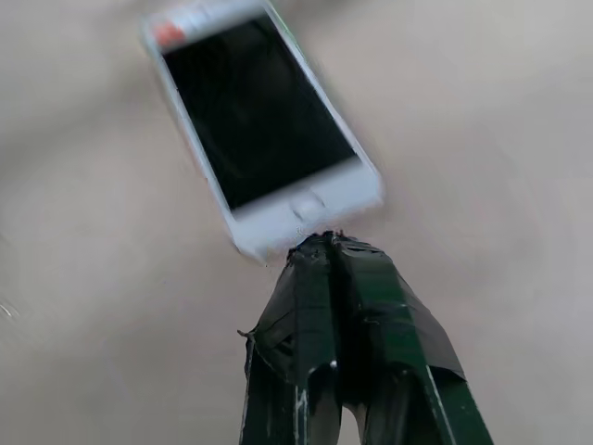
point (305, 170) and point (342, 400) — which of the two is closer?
point (342, 400)

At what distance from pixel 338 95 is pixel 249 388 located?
12.0 centimetres

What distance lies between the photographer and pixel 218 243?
0.136 meters

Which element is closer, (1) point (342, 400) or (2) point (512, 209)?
(1) point (342, 400)

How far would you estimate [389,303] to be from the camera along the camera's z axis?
0.208ft

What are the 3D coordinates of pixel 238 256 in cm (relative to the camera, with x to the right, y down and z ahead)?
(-2.0, 1.3, 13.5)

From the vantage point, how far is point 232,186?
133mm

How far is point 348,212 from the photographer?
5.18 inches

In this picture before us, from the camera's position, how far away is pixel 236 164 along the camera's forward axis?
136 millimetres

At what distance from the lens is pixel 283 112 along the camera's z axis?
0.143m

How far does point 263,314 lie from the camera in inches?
2.79

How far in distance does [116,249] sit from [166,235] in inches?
0.77

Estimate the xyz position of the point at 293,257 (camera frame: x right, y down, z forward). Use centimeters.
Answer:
(0.0, 0.8, 8.4)

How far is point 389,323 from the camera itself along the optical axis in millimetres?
60

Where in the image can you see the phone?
(259, 121)

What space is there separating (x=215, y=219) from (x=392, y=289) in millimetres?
88

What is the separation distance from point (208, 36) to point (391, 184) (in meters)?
0.101

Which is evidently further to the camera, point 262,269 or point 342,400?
point 262,269
